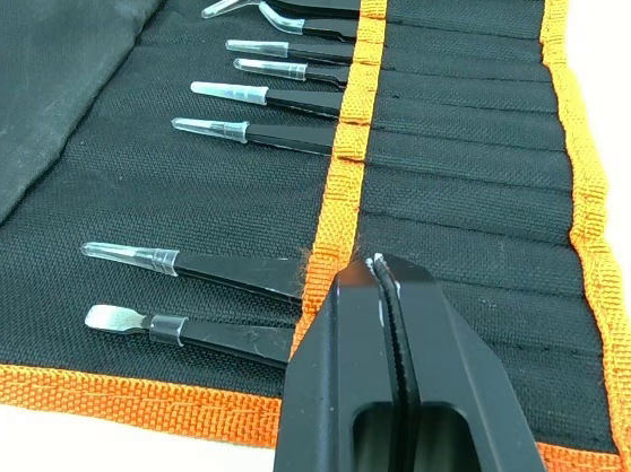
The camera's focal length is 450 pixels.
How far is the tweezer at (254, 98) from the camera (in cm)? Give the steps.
Real span ≈ 4.4 cm
Endpoints: (206, 95), (341, 105)
Apparent span = sqrt((341 - 206)^2 + (105 - 95)^2) = 135 px
Distance = focal length * real span / apparent span = 450 * 4.4 / 135 = 14.7 cm
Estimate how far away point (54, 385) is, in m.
0.09
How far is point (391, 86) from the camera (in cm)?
14.3
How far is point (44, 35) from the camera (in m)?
0.15
